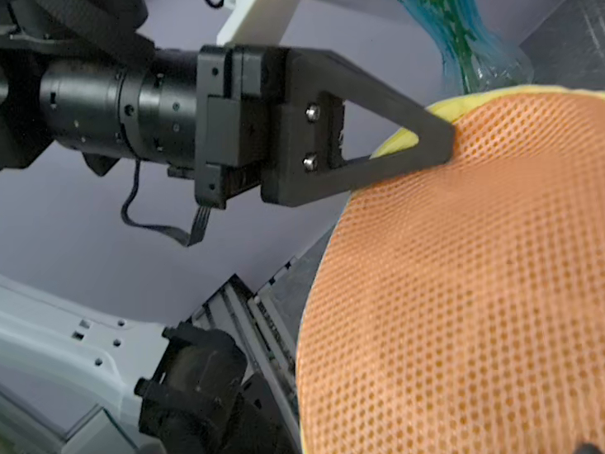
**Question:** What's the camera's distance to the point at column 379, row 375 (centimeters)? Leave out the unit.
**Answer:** 18.4

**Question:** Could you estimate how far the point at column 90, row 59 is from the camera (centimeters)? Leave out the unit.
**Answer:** 25.8

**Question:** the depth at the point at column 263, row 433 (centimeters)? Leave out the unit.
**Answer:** 52.8

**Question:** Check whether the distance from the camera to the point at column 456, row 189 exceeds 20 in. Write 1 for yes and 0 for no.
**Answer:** 0

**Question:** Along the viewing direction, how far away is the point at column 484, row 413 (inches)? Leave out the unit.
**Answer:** 6.2

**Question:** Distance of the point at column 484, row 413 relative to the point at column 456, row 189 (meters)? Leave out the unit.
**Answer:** 0.087

